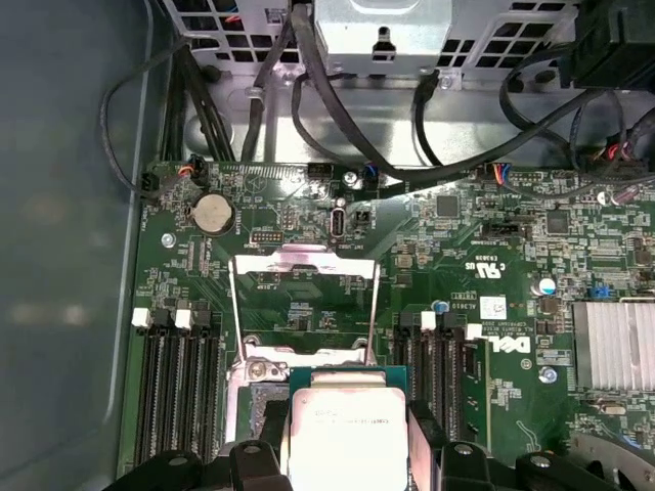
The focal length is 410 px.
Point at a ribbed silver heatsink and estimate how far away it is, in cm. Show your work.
Position in the image: (614, 343)
Edges: (614, 303), (614, 389)
Size in pixels = 389 - 303 = 86 px
Actual size ≈ 4.1 cm
Distance from the camera = focal length * actual size / size in pixels = 410 * 4.1 / 86 = 19.5 cm
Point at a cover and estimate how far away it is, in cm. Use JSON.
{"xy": [304, 268], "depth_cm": 20.8}
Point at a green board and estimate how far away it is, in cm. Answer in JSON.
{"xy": [308, 308], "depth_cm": 20.7}
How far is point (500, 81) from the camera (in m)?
0.242
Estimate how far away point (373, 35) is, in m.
0.141
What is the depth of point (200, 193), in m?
0.217
